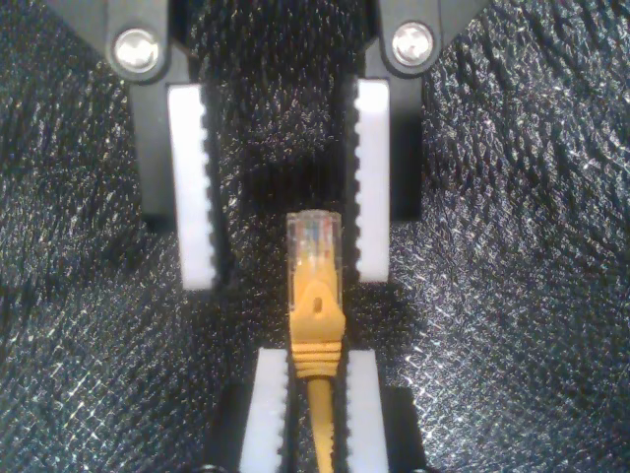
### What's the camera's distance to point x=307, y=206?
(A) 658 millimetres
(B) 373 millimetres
B

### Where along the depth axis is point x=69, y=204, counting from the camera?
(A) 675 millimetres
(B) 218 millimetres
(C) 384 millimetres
C

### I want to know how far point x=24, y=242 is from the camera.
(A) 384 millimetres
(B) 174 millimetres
A

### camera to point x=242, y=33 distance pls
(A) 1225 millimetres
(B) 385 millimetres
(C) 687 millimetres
B

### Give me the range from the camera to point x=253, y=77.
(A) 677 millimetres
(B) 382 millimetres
B

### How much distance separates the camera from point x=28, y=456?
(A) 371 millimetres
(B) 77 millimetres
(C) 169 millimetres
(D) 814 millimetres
A

